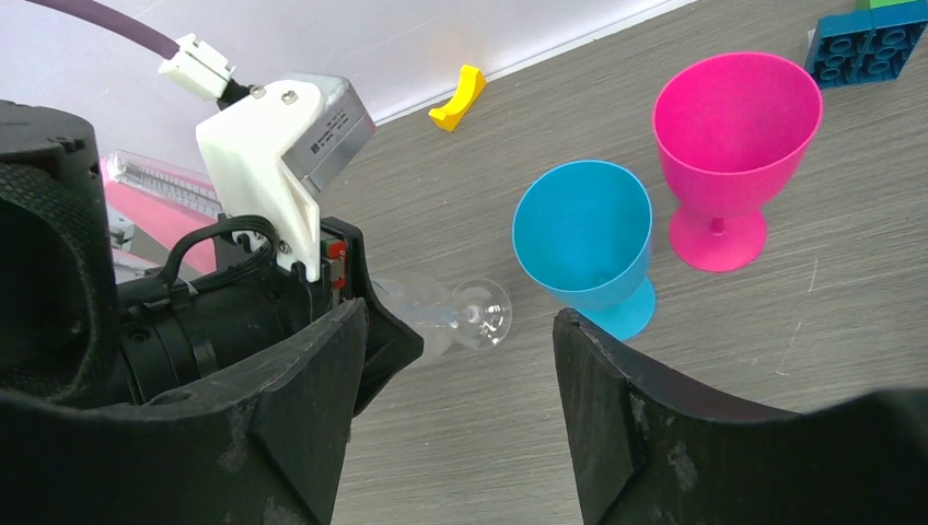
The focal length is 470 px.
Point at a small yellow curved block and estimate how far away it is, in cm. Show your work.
Position in the image: (445, 115)
Endpoints: (438, 125), (478, 69)
Size in pixels = √((478 − 438)² + (125 − 69)²) = 69 px
Physical size ≈ 8.0 cm
Distance = focal length × physical size / size in pixels = 470 × 8.0 / 69 = 54.5 cm
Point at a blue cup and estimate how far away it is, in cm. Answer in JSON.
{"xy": [584, 213], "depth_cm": 33.3}
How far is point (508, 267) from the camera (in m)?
0.471
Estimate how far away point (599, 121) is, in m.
0.488
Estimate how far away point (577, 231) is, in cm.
34.4
